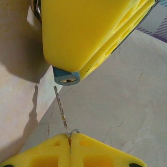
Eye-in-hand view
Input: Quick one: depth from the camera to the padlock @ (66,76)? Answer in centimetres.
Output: About 8.2 cm from the camera.
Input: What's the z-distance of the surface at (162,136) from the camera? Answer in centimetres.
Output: Somewhere near 28.9 cm.
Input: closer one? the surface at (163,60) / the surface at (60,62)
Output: That's the surface at (60,62).
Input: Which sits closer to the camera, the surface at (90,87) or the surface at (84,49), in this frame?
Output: The closer one is the surface at (84,49).
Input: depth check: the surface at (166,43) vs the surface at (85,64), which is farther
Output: The surface at (166,43) is the more distant one.
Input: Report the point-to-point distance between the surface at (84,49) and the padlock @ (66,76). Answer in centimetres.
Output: Around 1.7 cm.
